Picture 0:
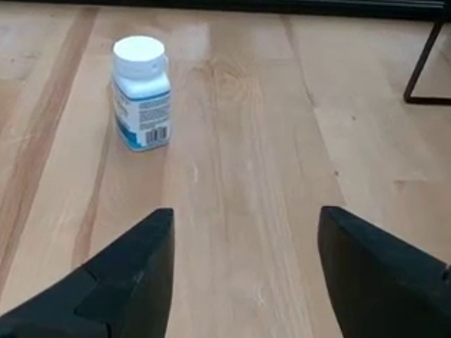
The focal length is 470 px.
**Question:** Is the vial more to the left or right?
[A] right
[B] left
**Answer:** [B]

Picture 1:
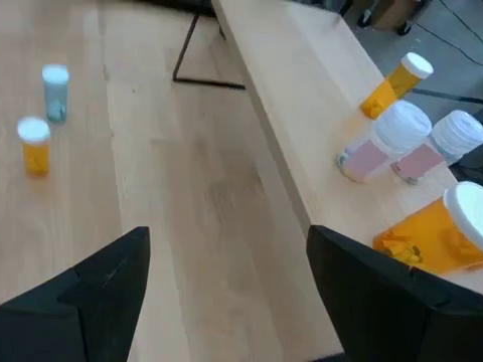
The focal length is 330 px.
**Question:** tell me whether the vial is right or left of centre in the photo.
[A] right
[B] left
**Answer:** [A]

